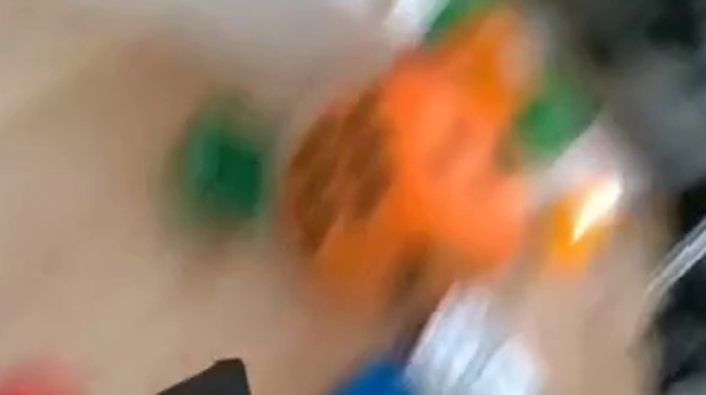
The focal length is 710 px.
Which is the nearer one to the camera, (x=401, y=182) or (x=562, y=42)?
(x=401, y=182)

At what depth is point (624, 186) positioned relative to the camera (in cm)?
62.8

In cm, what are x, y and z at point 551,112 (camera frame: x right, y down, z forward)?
(16.2, -6.9, 56.9)

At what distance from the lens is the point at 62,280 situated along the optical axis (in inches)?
9.28

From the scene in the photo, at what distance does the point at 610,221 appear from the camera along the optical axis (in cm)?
57.9

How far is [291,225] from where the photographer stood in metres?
0.317

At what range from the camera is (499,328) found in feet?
1.320

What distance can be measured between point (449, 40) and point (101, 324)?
1.064 ft

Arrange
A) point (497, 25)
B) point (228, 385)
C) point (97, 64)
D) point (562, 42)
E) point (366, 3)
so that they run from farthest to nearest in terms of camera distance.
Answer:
point (562, 42), point (497, 25), point (366, 3), point (97, 64), point (228, 385)

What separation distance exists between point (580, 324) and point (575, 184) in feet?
0.413

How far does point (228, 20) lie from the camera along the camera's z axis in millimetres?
323

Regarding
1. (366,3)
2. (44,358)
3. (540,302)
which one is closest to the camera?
(44,358)

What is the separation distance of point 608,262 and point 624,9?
30.2cm

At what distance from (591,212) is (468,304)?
0.174m

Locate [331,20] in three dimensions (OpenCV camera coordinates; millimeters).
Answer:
(-8, -77, 320)

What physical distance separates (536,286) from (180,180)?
0.258 meters

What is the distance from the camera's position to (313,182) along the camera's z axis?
0.320 m

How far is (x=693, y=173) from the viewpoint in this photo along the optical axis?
730 mm

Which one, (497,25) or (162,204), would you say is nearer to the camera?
(162,204)

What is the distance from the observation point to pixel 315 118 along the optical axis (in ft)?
1.162

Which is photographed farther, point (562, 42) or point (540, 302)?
point (562, 42)

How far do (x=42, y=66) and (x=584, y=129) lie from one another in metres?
0.465

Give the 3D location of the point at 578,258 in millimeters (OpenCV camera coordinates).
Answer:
(165, 44, 502)
